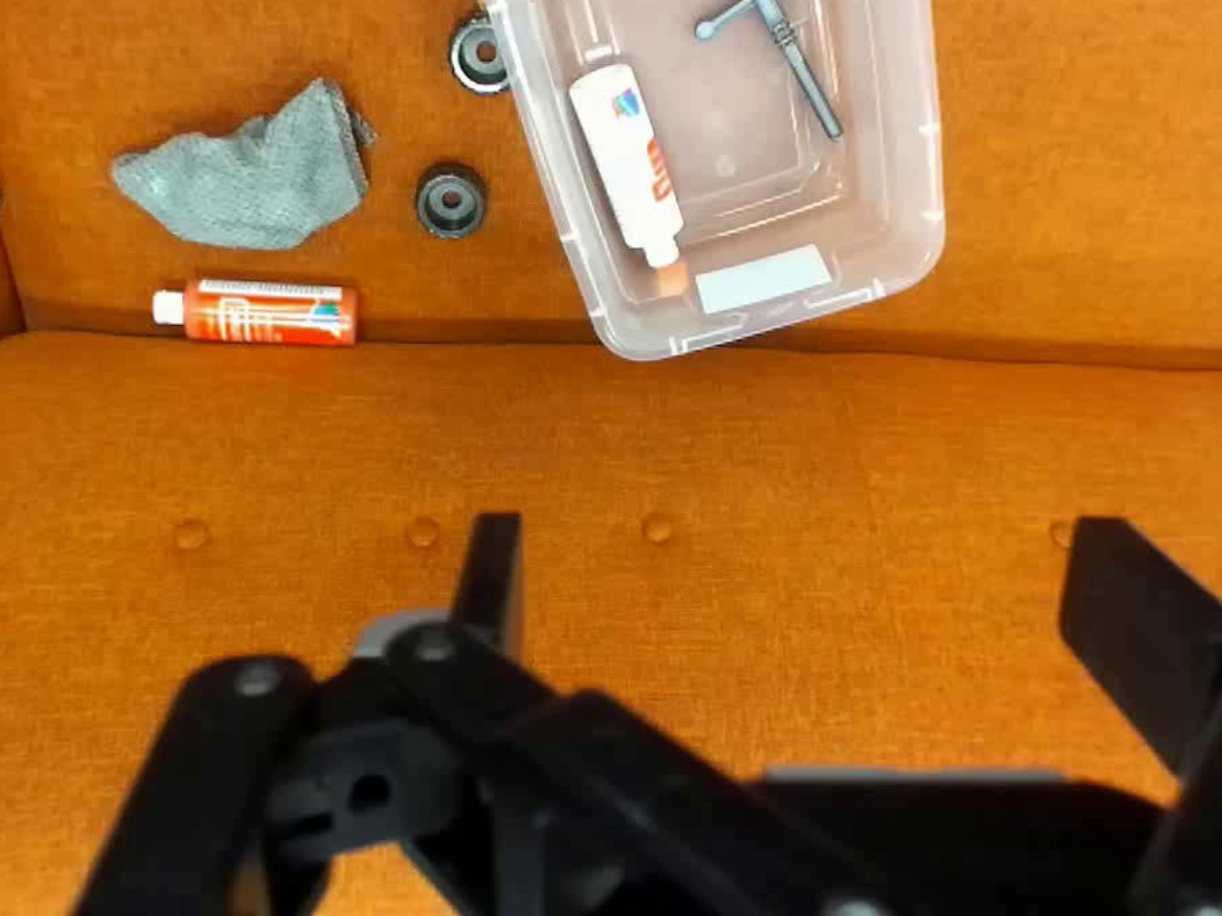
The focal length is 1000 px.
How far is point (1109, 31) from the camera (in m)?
0.82
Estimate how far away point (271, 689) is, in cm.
10.5
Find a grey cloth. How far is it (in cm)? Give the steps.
Pixel: (249, 190)
Edges: (233, 134), (278, 249)
Size in pixels = √((278 - 233)² + (249 - 134)²) = 123 px
Real size ≈ 9.7 cm
Depth = focal length · real size / size in pixels = 1000 · 9.7 / 123 = 78.9 cm
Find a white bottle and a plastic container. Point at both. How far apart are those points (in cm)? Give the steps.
White bottle: pixel (605, 91), depth ≈ 75.1 cm
Plastic container: pixel (816, 211), depth ≈ 85.6 cm
Difference in the image plane ≈ 19.2 cm
Depth difference = 85.6 - 75.1 = 10.5 cm
Straight-line distance = √(difference in the image plane² + depth difference²) = √(19.2² + 10.5²) = 21.9 cm
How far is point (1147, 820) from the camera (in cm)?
9.1
